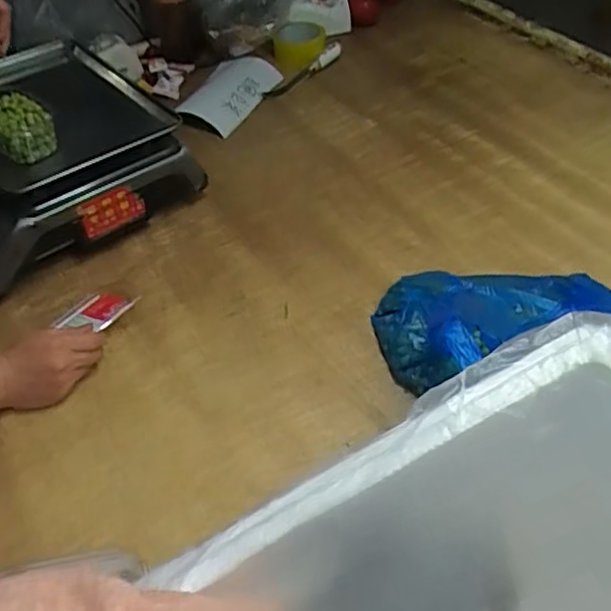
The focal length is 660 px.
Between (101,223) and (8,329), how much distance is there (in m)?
0.17

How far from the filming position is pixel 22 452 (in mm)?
658

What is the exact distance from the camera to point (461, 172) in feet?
3.23

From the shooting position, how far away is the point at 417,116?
108.0cm

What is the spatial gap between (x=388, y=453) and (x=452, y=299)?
0.41 metres

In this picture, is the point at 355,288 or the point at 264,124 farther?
the point at 264,124

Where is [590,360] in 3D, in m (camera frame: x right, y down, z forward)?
(0.145, 0.028, 0.331)

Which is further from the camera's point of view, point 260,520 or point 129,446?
point 129,446

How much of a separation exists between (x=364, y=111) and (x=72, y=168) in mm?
527

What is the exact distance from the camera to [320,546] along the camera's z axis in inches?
13.40

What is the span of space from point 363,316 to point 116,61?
0.64 m

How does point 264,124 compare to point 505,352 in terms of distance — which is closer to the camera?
point 505,352

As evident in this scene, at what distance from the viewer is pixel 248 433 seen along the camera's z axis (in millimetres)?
692

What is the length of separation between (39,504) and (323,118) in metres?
0.72

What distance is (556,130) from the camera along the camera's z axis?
1052mm

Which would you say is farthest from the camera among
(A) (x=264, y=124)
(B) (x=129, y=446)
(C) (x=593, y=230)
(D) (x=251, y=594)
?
(A) (x=264, y=124)

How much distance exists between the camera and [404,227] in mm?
882

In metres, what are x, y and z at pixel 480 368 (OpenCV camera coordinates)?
(0.092, 0.033, 0.345)

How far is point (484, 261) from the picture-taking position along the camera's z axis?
0.85 metres

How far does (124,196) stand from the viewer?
33.13 inches

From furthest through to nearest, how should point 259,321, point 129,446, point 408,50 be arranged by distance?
point 408,50 > point 259,321 > point 129,446

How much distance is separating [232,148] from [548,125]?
0.52 metres

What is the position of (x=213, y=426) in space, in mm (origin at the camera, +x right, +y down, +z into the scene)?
(-96, 126, 701)
